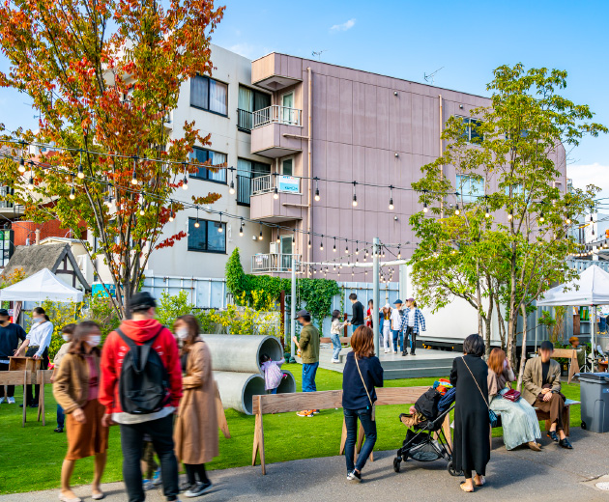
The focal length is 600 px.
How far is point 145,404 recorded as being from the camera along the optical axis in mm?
5074

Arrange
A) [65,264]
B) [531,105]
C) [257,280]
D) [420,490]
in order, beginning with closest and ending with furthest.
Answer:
[420,490]
[531,105]
[65,264]
[257,280]

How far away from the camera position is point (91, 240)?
2984 cm

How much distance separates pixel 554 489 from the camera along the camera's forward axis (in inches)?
263

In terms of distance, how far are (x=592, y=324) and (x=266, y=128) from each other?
57.3 feet

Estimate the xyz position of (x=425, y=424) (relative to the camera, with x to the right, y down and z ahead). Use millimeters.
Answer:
(1458, 2086, 7219)

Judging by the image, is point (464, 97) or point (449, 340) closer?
point (449, 340)

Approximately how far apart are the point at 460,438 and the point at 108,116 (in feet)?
25.9

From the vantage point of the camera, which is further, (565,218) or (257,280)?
(257,280)

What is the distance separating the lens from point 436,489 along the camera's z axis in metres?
6.55

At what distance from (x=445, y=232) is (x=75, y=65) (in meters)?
8.73

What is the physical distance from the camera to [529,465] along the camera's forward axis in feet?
25.1

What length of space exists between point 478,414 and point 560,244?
7.97 metres

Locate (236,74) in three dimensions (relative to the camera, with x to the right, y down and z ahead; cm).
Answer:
(-325, -841, 2862)

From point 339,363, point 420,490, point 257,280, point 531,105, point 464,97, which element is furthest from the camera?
point 464,97

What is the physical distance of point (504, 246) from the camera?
13.1 metres

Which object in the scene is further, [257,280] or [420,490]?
[257,280]

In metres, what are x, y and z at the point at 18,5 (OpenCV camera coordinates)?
(-4.93, -4.25, 10.37)

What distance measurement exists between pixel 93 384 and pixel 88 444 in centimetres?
59

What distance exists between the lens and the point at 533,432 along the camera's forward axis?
8.20 meters

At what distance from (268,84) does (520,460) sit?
79.8 ft

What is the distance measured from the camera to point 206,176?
2755cm

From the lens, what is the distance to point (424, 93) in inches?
1257
